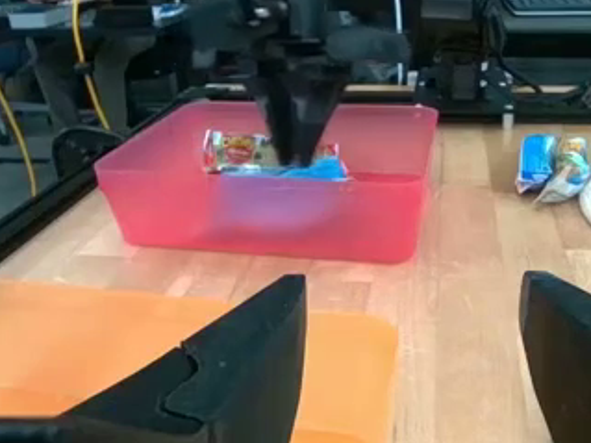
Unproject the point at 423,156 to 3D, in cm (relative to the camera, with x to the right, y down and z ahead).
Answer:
(12.6, -6.3, 57.4)

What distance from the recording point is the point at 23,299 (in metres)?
0.33

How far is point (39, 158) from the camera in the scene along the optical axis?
313.3 centimetres

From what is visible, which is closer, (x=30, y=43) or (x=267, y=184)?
(x=267, y=184)

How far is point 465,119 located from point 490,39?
104mm

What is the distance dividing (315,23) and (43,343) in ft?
0.86

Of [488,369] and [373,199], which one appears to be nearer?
[488,369]

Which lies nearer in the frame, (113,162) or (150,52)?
(113,162)

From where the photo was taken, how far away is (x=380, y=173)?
0.60 metres

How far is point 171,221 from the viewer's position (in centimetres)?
47.6

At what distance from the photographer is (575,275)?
0.41m

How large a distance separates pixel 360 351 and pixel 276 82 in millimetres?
245

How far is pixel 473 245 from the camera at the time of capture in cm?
45.7

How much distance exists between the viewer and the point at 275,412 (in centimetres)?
8.3

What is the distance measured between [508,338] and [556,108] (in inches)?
17.95

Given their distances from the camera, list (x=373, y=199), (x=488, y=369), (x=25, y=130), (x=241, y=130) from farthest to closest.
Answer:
(x=25, y=130)
(x=241, y=130)
(x=373, y=199)
(x=488, y=369)

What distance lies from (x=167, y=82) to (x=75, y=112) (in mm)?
389

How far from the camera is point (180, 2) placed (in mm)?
2293

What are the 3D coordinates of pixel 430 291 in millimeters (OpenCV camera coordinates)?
(94, 48, 407)

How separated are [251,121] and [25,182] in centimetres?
260.6

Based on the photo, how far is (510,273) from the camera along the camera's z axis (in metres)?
0.42

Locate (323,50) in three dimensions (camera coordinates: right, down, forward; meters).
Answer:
(0.020, -0.118, 0.410)

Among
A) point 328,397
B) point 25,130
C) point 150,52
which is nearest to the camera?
point 328,397
